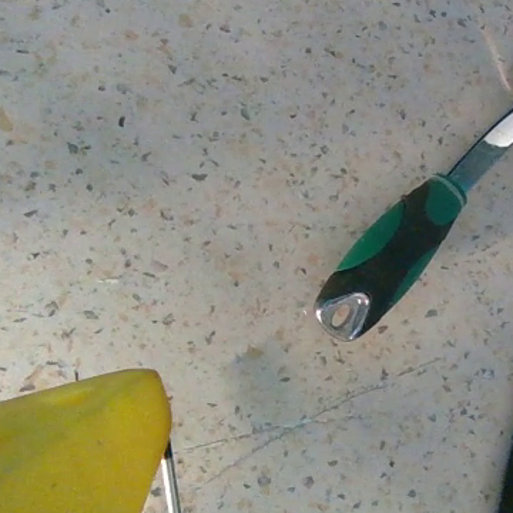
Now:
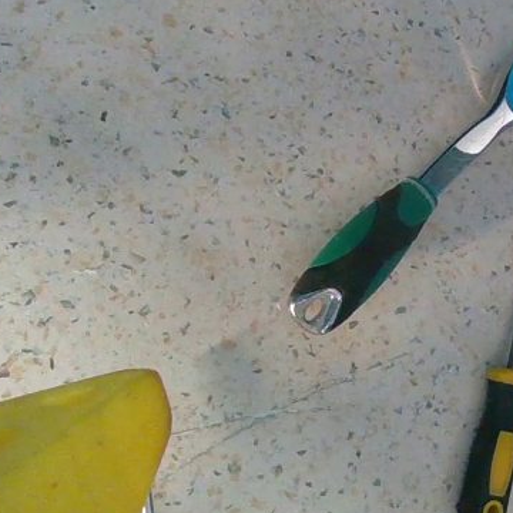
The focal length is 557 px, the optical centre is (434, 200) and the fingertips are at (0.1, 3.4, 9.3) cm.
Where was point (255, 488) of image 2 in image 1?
[286, 500]
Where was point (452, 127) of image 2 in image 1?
[480, 120]
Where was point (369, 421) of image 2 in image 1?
[402, 429]
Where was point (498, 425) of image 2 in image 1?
out of view
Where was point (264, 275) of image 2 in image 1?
[289, 280]
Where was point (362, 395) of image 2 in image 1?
[394, 402]
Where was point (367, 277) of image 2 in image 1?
[396, 279]
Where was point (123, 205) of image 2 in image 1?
[143, 212]
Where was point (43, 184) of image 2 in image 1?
[63, 193]
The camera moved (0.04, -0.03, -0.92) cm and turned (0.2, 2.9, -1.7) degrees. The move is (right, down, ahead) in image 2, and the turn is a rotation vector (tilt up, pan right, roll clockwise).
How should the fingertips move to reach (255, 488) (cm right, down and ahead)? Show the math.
Match in image 1: (286, 500)
Lens distortion: small
With the camera's turn undone = (286, 500) rotated by (-0.2, -2.9, 1.7) degrees = (246, 502)
Parallax in y = 502 - 488 = 14 px
Pixels from centre = 502 - 200 = 302 px
Depth = (focal length · move down - pixels from centre · move ahead) / parallax = (557 · (-0.03) - 302 · (-0.92)) / 14 = (-16.71 - (-277.84)) / 14 = 261.13 / 14 = 18.7 cm
Right of the camera = (x - centre x) · depth / focal length = (255 - 434) · 18.7 / 557 = -6.0 cm
Down from the camera = (y - centre y) · depth / focal length = (488 - 200) · 18.7 / 557 = 9.7 cm
Offset = (right, down, depth) - fingertips = (-6.0, 9.7, 18.7) - (0.1, 3.4, 9.3) = (-6.1, 6.3, 9.4) cm
Is that point where the fingertips would close? no
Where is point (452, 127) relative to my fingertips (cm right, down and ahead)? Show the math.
Match in image 1: (480, 120)
Lens distortion: small
With the camera's turn undone = (480, 120) rotated by (-0.2, -2.9, 1.7) degrees = (454, 123)
Parallax in y = 123 - 127 = -4 px, too small to triangulate
Depth ≈ 22.6 cm
Right of the camera = (x - centre x) · depth / focal length = (452 - 434) · 22.6 / 557 = 0.7 cm
Down from the camera = (y - centre y) · depth / focal length = (127 - 200) · 22.6 / 557 = -3.0 cm
Offset = (right, down, depth) - fingertips = (0.7, -3.0, 22.6) - (0.1, 3.4, 9.3) = (0.6, -6.4, 13.3) cm
Is that point where the fingertips would close? no
